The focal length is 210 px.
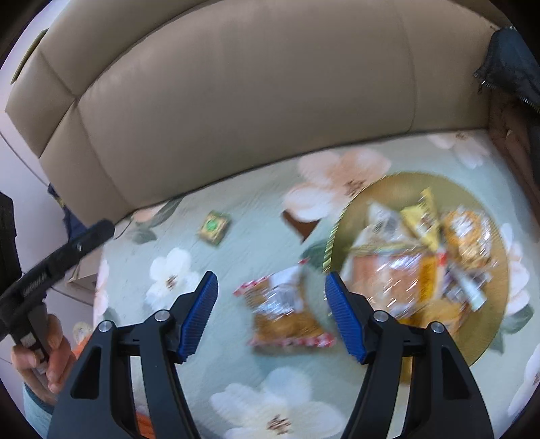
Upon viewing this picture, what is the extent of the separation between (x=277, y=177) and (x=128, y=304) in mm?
415

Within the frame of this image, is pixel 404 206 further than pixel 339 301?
Yes

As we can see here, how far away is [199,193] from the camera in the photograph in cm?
41.5

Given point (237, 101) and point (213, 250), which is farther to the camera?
point (213, 250)

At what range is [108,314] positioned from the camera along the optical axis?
0.356 m

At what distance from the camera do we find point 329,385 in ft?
0.667

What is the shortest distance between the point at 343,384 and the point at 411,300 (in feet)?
0.472

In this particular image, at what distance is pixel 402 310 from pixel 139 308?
446 millimetres

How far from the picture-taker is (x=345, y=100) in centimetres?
28.5

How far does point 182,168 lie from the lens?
0.367m

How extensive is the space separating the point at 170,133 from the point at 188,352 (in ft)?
1.129

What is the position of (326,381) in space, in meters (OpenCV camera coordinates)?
(0.070, 0.204, 0.207)

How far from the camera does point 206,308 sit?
98mm

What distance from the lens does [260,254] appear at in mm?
326

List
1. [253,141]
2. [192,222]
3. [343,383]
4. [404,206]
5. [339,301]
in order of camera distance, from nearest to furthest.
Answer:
[339,301], [343,383], [404,206], [253,141], [192,222]

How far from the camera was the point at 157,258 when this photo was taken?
386mm

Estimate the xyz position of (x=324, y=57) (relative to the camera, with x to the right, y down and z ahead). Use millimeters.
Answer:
(78, -245, 230)
